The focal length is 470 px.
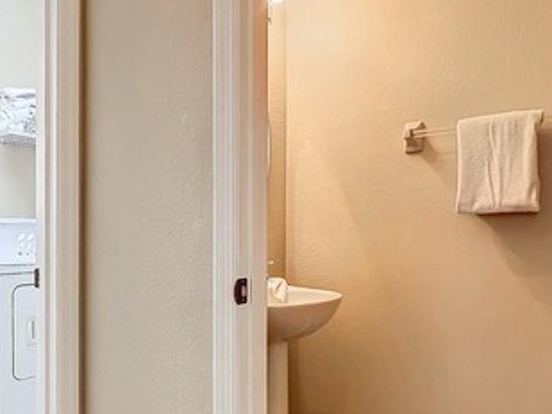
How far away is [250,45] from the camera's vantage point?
40.1 inches

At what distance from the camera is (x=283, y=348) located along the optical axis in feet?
5.40

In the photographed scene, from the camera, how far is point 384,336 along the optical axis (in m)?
1.97

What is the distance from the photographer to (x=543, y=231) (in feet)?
5.72

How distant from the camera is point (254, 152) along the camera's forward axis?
1.01 metres

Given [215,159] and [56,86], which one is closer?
[215,159]

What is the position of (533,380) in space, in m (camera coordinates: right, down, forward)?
(0.86, 0.61, 1.73)

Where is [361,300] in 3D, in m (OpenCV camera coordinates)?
(0.34, 0.40, 2.03)

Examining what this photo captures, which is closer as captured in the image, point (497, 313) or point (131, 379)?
point (131, 379)

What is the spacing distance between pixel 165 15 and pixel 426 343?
1.51 metres

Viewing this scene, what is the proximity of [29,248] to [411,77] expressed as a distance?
2.11 m

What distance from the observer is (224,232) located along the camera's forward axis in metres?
0.98

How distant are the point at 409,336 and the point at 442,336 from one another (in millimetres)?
117

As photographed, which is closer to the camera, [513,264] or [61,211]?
[61,211]

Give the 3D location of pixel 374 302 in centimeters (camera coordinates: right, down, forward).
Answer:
(39, 40, 201)

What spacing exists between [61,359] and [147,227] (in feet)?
1.46

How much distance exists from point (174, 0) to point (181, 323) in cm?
76

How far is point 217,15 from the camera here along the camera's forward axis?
103 cm

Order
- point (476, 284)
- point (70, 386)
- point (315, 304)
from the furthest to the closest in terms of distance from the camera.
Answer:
1. point (476, 284)
2. point (315, 304)
3. point (70, 386)

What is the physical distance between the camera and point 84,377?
1225 mm

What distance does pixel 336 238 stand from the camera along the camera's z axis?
6.91 ft

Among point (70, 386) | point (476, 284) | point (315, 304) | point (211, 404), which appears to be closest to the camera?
point (211, 404)

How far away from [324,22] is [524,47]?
79 cm
